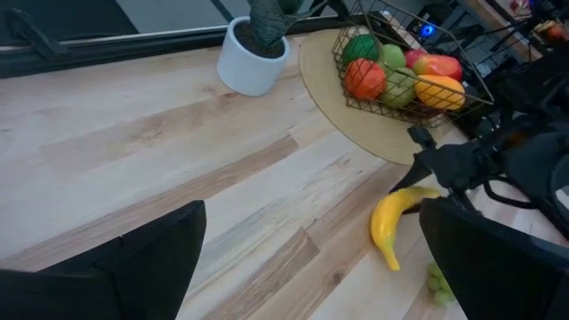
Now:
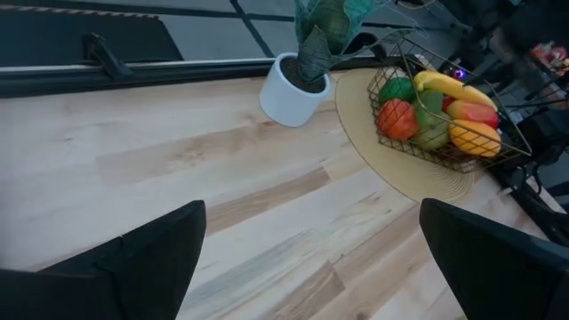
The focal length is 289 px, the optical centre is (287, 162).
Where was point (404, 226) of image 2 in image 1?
[377, 183]
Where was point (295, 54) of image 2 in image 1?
[248, 18]
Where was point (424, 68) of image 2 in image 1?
[388, 24]
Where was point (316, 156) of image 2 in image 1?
[283, 124]
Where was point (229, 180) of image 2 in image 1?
[192, 157]
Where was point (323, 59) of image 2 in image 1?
[277, 20]
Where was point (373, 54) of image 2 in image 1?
[336, 14]
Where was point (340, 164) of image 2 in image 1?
[308, 129]
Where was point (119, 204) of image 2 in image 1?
[74, 194]
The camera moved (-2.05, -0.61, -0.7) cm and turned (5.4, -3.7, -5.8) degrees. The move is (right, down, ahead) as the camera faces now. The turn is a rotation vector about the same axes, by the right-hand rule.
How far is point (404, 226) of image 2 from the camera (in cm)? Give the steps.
Match in image 1: (377, 183)
Lens distortion: small
Corrected for the turn = (377, 183) rotated by (-5.4, 3.7, 5.8) degrees = (395, 222)
Disparity in x = 395 - 404 = -9 px, too small to triangulate
Depth ~ 46.5 cm
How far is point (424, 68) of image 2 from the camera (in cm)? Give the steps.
Match in image 1: (388, 24)
Lens distortion: small
Corrected for the turn = (388, 24) rotated by (-5.4, 3.7, 5.8) degrees = (417, 64)
Disparity in x = 417 - 424 = -7 px, too small to triangulate
Depth ~ 82.7 cm
